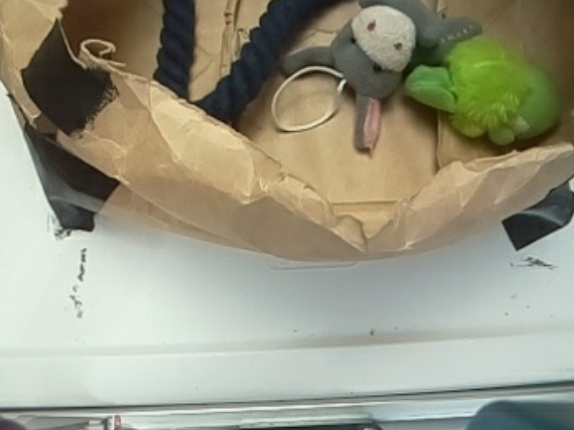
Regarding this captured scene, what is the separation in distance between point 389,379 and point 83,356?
0.16m

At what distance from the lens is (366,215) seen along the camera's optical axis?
0.907ft

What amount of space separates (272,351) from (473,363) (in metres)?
0.10

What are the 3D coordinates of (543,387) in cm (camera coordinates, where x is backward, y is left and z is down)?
(-27.8, -13.1, 8.7)

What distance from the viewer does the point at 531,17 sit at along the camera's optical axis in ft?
0.97

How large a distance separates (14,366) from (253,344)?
126mm

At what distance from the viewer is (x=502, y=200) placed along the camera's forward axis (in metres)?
0.17

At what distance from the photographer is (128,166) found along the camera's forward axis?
175 millimetres

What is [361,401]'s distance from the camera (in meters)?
0.27

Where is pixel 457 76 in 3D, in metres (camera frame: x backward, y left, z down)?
(-0.262, -0.078, -0.064)

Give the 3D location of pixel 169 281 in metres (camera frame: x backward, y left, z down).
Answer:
(-0.276, 0.060, 0.034)

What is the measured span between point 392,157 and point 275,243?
0.417 feet

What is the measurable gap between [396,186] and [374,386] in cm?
10.1

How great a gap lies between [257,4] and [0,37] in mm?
152

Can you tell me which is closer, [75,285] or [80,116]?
[80,116]

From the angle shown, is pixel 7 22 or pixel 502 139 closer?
pixel 7 22

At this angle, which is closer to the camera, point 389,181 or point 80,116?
point 80,116

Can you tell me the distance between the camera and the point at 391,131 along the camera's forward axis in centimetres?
28.6

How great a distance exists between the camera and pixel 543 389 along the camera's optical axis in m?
0.28

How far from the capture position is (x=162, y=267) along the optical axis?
277mm

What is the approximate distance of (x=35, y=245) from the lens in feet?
0.91
